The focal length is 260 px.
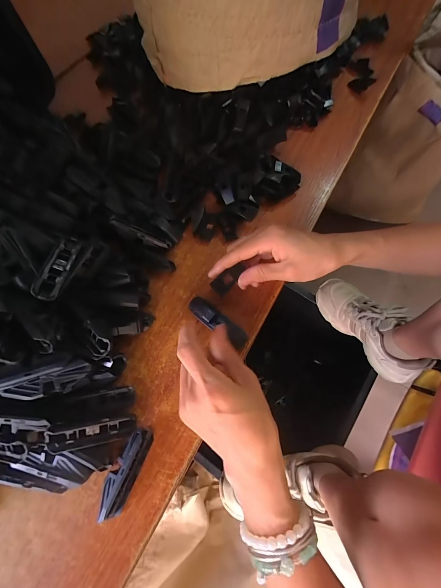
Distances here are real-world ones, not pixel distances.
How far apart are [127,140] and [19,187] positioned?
14.7 centimetres

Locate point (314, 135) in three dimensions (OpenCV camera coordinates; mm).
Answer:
(140, -237, 381)

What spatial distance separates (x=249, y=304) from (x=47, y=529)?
0.900 ft

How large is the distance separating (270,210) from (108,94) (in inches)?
13.22

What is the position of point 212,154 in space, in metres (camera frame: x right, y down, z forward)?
(-0.011, -0.188, 0.344)

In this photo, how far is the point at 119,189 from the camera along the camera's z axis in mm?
318

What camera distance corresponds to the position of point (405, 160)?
648mm

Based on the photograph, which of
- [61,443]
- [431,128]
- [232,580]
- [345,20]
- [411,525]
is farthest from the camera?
[232,580]

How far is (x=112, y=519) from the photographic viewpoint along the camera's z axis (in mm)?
240

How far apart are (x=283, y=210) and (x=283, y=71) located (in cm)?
19.7

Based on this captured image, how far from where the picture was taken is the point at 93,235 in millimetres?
290

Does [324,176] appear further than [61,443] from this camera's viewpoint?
Yes

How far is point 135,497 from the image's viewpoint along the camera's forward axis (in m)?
0.24

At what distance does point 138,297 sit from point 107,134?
235 mm

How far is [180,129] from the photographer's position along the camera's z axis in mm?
365

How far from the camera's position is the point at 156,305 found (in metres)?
0.30

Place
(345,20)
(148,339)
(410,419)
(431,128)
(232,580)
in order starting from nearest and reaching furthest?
(148,339)
(345,20)
(410,419)
(431,128)
(232,580)

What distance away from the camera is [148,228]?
314 millimetres

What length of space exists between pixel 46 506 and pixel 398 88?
93.1 cm

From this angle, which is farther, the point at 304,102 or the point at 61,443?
the point at 304,102

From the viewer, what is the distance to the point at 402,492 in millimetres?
223

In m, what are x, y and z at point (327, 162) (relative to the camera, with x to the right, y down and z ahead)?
(0.152, -0.187, 0.365)
